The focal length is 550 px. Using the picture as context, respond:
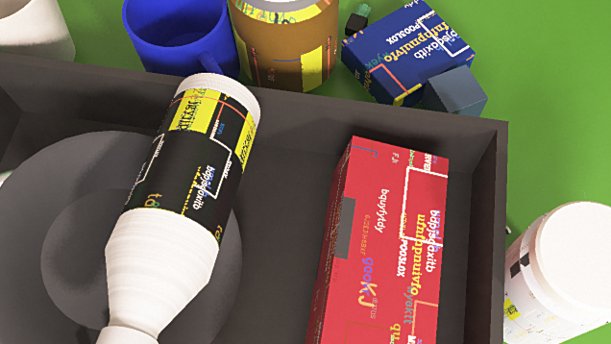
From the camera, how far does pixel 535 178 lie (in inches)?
17.80

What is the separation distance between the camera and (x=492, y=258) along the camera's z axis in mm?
347

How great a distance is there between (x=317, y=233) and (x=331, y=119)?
90 millimetres

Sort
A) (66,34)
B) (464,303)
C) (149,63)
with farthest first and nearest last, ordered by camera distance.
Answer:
(66,34) > (149,63) > (464,303)

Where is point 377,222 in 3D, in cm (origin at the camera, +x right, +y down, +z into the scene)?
(4.7, 3.3, 35.9)

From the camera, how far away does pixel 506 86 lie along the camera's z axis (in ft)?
1.617

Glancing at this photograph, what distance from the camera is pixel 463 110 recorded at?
0.446 meters

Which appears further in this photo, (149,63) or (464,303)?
(149,63)

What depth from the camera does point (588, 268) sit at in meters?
0.294

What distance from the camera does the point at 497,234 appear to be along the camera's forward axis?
0.353 m

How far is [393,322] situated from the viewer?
0.334 meters

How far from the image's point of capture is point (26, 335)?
1.091 ft

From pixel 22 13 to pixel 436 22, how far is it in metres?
0.332

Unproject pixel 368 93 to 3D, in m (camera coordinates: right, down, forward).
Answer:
(0.056, -0.069, 0.493)

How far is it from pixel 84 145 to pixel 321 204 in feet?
0.586

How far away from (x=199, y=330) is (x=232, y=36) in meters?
0.236

